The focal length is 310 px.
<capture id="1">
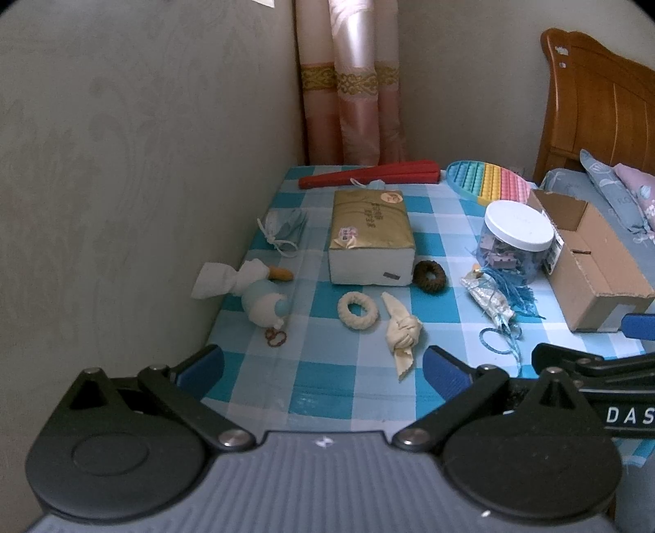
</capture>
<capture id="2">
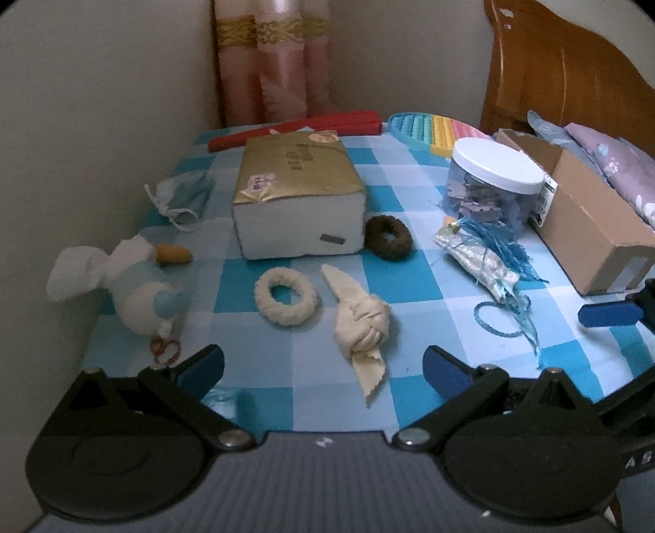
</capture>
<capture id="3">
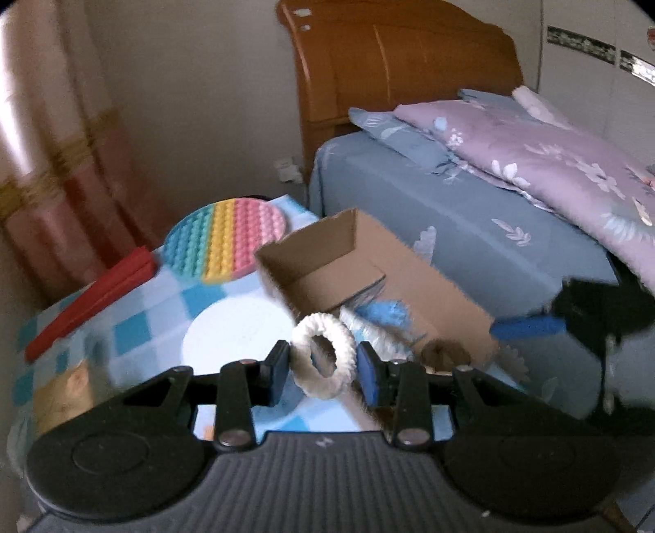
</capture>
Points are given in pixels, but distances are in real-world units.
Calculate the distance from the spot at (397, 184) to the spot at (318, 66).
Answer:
516 mm.
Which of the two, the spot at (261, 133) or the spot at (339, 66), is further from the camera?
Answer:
The spot at (261, 133).
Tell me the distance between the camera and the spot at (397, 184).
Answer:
762 mm.
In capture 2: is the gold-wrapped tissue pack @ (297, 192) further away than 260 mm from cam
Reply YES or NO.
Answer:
NO.
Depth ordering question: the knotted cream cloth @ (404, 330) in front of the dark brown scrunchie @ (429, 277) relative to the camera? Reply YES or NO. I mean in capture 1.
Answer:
YES.
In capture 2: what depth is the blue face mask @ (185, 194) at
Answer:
262 mm.
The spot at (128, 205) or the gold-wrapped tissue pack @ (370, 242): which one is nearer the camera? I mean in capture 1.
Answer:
The spot at (128, 205).
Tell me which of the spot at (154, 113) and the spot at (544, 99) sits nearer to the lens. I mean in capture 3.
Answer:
The spot at (154, 113).
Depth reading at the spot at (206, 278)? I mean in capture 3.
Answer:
366 mm.
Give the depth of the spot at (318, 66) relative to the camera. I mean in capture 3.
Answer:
850 mm.
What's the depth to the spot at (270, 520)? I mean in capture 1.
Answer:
36 mm.
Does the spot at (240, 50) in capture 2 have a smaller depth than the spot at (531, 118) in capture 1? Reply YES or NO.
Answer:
YES.
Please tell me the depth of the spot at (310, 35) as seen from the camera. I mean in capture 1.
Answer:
523 mm.
